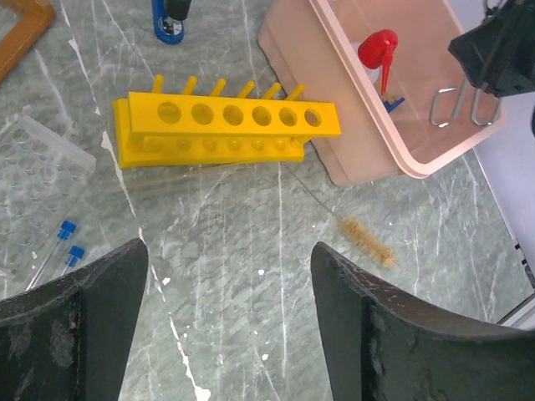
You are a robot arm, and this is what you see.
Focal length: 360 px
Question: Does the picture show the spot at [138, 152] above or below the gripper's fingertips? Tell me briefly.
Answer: In the picture, the spot at [138, 152] is above the gripper's fingertips.

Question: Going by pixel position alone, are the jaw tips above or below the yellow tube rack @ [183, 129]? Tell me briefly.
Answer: In the shot, the jaw tips are below the yellow tube rack @ [183, 129].

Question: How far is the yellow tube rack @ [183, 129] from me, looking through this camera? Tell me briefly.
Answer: Close to 33.3 centimetres.

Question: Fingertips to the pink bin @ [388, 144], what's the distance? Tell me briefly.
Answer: Estimated at 27.7 centimetres.

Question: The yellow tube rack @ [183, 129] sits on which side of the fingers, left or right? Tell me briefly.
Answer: Left, that's it.

